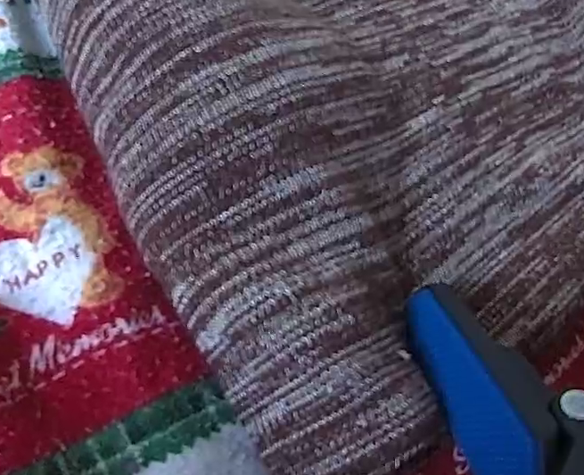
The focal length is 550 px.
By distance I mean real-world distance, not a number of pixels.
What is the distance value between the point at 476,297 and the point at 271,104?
0.062m

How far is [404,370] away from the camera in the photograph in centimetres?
9.7

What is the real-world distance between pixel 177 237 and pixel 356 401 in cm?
4.4

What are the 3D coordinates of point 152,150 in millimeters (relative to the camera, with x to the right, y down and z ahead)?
(-26, -16, 100)

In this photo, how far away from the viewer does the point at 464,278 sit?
0.118 m

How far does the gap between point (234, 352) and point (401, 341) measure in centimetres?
3.1

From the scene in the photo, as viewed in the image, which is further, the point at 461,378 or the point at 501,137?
the point at 501,137

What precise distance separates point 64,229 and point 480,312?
92 mm

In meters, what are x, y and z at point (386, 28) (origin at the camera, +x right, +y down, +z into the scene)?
(0.027, -0.055, 0.141)

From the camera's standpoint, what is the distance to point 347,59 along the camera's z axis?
4.71 inches

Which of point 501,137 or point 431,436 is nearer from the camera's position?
point 431,436

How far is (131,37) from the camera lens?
0.339 feet

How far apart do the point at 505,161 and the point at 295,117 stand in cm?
6.1

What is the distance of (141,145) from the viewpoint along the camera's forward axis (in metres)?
0.101

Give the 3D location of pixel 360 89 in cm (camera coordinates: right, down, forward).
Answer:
(1.6, -3.2, 11.8)

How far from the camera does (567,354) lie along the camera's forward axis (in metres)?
0.135

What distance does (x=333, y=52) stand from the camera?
118mm

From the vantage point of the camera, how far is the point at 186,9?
0.343ft

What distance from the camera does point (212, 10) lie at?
4.17 inches

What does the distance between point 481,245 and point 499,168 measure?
2.2cm
